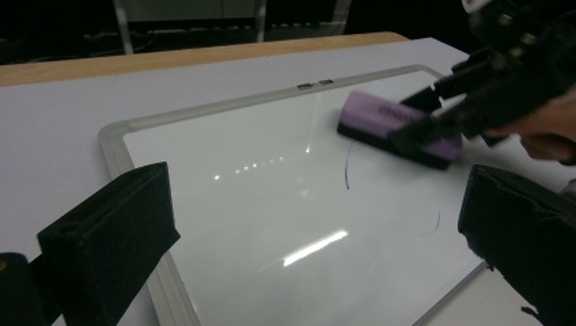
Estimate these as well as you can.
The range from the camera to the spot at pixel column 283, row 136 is 274 millimetres.
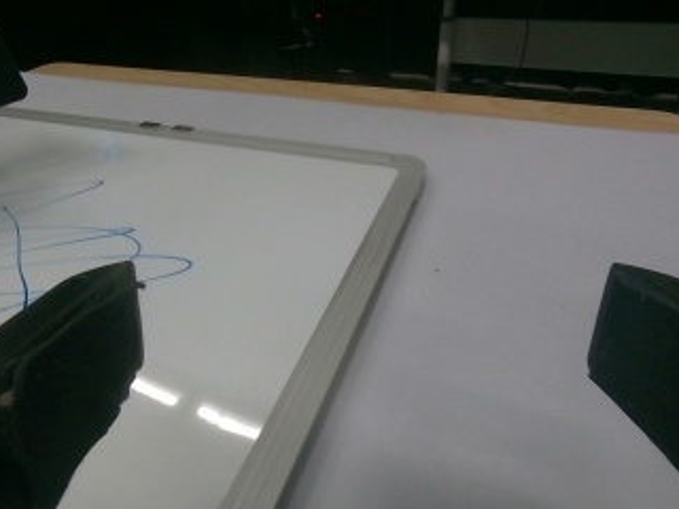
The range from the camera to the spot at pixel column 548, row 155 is 329 millimetres.
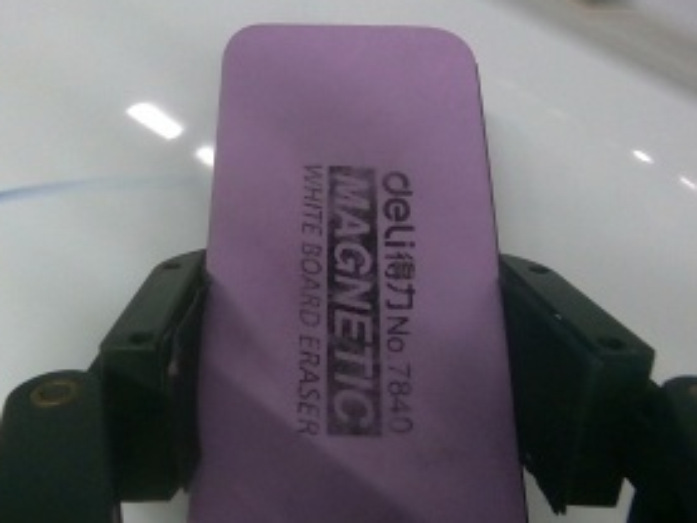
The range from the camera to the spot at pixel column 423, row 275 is 82 millimetres.
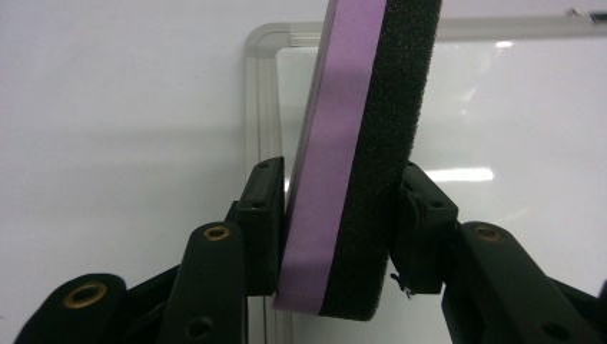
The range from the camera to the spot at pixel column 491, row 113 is 161 millimetres.
